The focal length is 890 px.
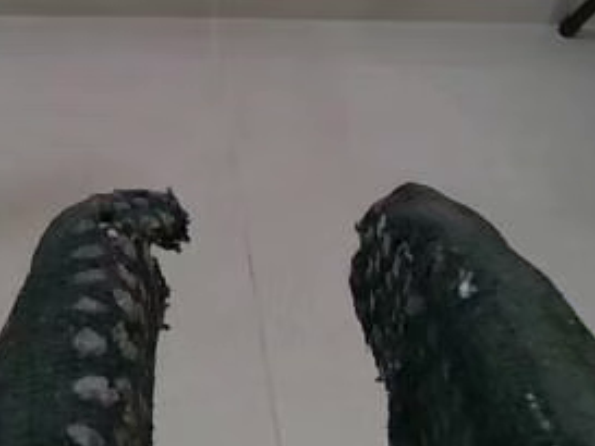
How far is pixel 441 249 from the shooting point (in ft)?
0.264

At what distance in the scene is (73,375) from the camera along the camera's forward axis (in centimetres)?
6.3

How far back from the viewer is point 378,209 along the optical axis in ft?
0.317

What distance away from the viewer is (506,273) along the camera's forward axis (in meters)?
0.076

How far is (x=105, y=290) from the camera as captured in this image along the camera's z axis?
0.232 ft

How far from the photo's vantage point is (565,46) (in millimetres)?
1274

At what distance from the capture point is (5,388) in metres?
0.061

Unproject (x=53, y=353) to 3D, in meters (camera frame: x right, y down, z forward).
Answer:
(-0.018, 0.010, 0.064)

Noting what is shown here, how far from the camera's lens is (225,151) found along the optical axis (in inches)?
41.19

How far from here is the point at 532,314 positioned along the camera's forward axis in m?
0.071

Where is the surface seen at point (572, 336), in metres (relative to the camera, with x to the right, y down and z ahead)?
(0.020, 0.008, 0.070)
